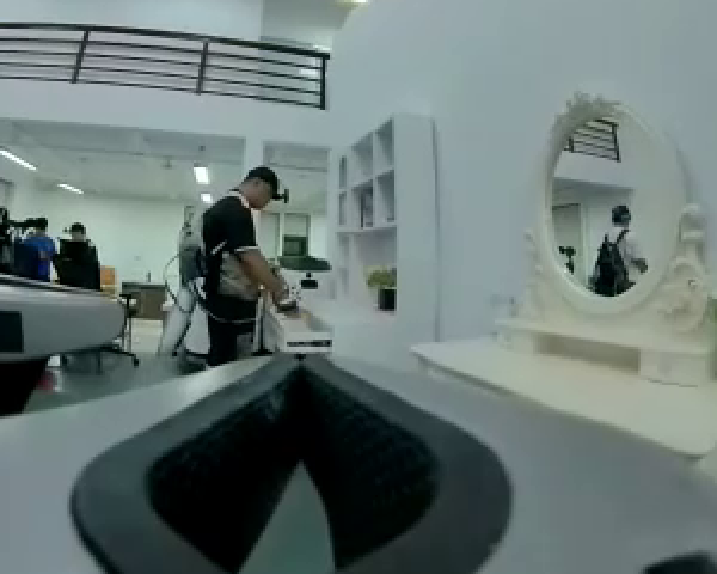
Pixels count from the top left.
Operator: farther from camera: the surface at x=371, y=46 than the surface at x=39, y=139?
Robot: No
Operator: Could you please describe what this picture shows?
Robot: In a bright indoor space, a person in a dark cap stands beside a white shelf with their hands over an open white drawer or box, while an ornate white mirror stands on the right and other people are in the background.
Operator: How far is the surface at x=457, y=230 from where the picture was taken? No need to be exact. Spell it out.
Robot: Six feet
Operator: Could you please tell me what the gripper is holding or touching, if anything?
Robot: The gripper does not appear to be holding or touching anything.
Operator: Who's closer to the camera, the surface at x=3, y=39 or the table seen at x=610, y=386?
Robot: The table seen at x=610, y=386
